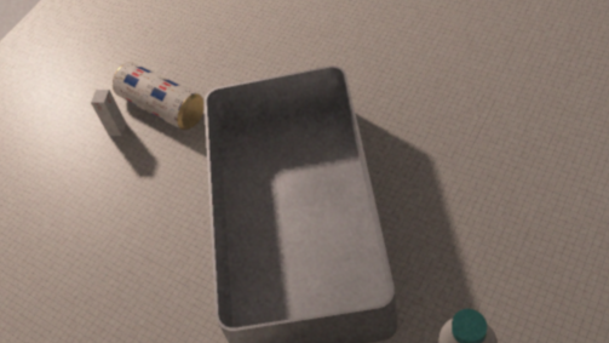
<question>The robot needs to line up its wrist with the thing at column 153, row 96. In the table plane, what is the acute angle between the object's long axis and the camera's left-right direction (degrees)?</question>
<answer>35°</answer>
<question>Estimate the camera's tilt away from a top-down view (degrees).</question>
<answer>35°</answer>
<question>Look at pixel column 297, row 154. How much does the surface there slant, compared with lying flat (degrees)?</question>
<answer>0°</answer>
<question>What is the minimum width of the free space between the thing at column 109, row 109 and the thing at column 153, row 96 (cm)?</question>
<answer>2cm</answer>
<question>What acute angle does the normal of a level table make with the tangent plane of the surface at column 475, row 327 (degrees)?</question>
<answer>90°</answer>
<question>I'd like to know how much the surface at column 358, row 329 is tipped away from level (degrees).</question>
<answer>90°</answer>
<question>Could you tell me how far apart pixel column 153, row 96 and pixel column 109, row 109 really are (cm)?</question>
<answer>6cm</answer>
